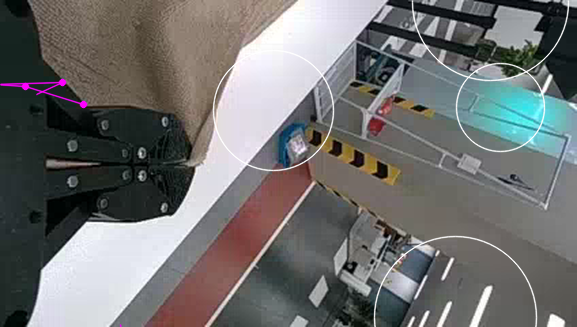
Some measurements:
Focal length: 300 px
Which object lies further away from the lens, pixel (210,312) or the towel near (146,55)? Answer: Pixel (210,312).
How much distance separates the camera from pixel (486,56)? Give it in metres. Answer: I'd estimate 9.11 m.
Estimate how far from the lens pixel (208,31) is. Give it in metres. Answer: Approximately 0.26 m.
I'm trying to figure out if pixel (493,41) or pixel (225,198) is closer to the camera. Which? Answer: Pixel (225,198), it seems.
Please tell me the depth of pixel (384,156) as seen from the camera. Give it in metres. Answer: Estimated at 2.13 m.
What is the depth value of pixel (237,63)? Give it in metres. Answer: The depth is 0.33 m.
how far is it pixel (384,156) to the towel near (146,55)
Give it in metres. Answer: About 2.05 m.
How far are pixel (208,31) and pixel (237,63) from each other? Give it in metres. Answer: 0.06 m or so.
